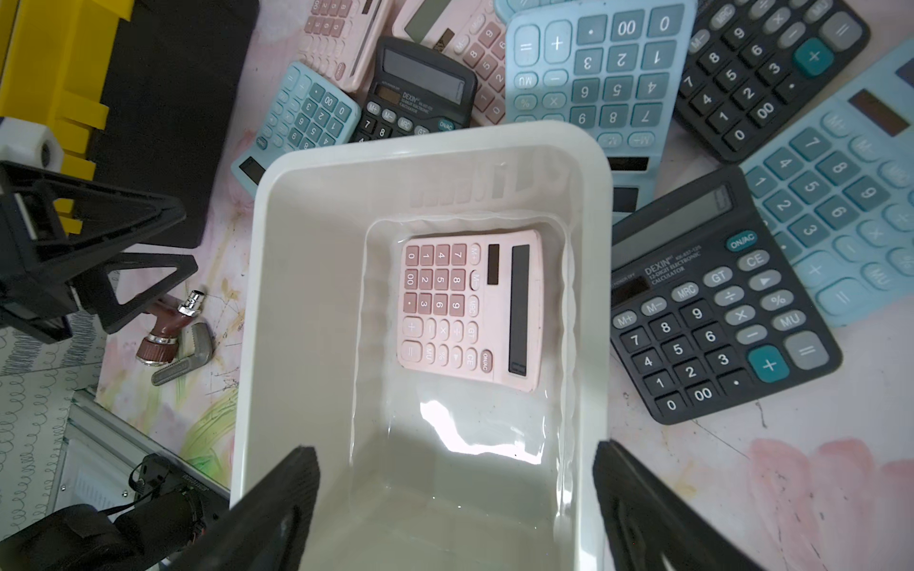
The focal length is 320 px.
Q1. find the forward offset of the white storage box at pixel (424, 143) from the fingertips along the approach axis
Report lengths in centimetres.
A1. 12.4 centimetres

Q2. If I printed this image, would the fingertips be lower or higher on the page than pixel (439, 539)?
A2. higher

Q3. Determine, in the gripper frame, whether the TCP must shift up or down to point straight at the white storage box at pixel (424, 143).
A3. up

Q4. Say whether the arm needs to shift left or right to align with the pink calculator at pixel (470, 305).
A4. right

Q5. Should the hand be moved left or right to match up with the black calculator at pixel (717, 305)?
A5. right

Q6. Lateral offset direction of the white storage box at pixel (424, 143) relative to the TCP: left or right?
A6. left

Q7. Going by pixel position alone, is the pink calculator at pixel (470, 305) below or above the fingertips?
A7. above

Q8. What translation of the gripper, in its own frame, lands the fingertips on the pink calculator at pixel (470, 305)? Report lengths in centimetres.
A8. 1.3 centimetres right / 5.8 centimetres down / 18.1 centimetres forward

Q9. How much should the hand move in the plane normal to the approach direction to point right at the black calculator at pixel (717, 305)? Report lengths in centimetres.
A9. 18.4 centimetres right / 2.8 centimetres down

